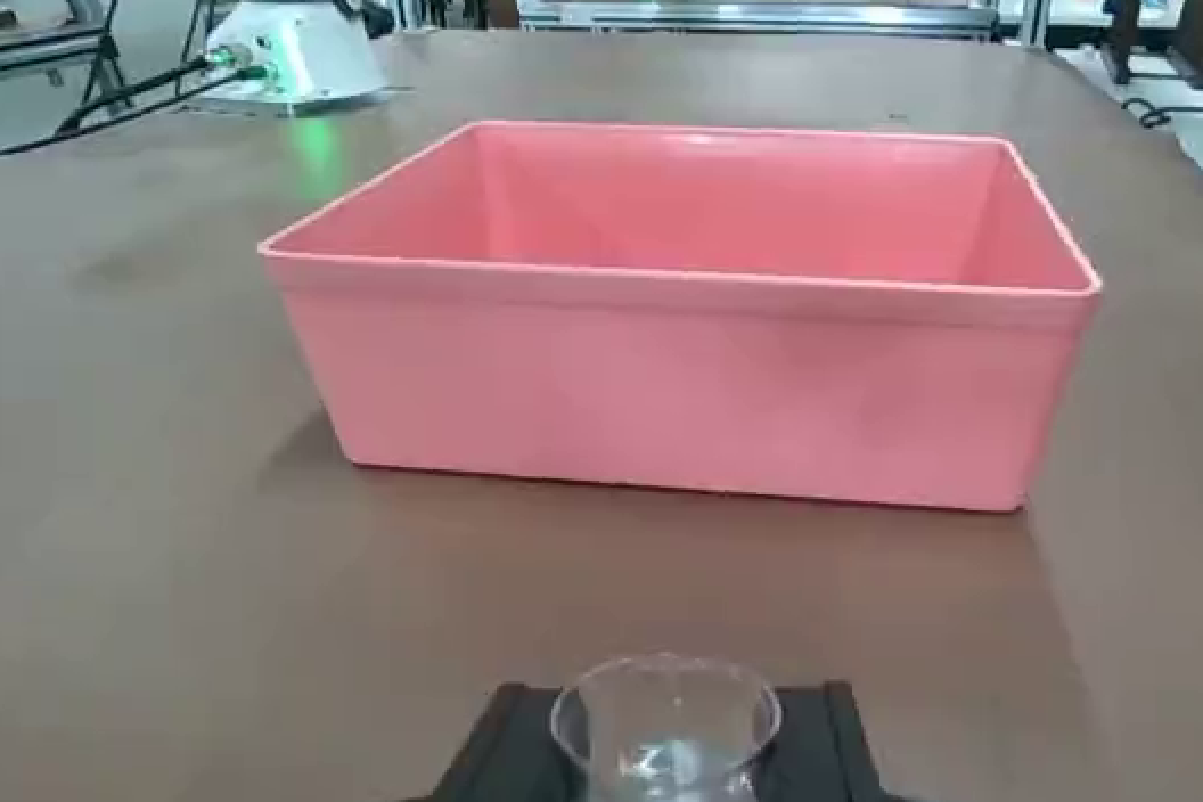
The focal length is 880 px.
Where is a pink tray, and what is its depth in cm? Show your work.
Location: (844, 315)
Opposite edges: (272, 274), (1081, 331)
Size in pixels = √((1081 - 272)² + (331 - 274)²) = 811 px
Physical size ≈ 30.4 cm
Distance from the camera = focal length × physical size / size in pixels = 880 × 30.4 / 811 = 33.0 cm
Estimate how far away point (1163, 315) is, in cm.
54.7
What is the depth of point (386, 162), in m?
0.839
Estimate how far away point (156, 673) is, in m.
0.288
